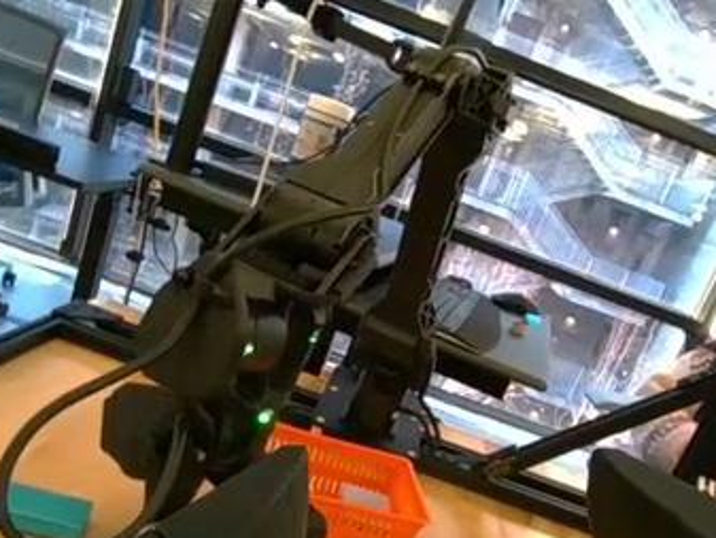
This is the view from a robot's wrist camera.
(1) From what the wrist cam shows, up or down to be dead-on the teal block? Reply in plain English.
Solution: The gripper should go down.
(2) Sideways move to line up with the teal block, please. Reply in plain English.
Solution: Maybe 24.2 cm to the left.
